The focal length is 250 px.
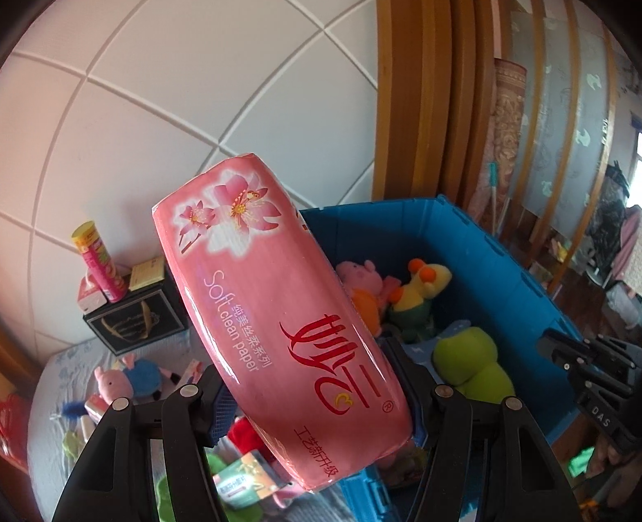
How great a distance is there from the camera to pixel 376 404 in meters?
0.074

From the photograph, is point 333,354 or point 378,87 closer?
point 333,354

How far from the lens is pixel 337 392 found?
0.075 metres

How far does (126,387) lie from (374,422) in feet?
1.957

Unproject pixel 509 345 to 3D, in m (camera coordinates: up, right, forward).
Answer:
(-0.164, 0.381, 0.380)

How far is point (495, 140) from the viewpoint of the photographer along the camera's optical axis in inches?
32.19

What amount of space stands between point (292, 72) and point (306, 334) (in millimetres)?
667

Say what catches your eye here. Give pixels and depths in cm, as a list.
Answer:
- pink tissue pack [278, 318]: 8.2 cm
- blue container [506, 257]: 39.3 cm

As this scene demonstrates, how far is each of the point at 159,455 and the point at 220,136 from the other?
0.774 m

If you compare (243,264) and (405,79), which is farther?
(405,79)

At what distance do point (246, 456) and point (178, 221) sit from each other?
419 millimetres

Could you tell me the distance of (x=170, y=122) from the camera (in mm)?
446

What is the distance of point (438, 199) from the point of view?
1.923 ft

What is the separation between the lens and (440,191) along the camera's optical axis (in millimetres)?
813

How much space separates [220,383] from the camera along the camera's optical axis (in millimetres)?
78

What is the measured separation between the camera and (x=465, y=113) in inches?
24.71

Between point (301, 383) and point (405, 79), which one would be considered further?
point (405, 79)

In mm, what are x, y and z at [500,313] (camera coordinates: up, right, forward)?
(-101, 366, 409)
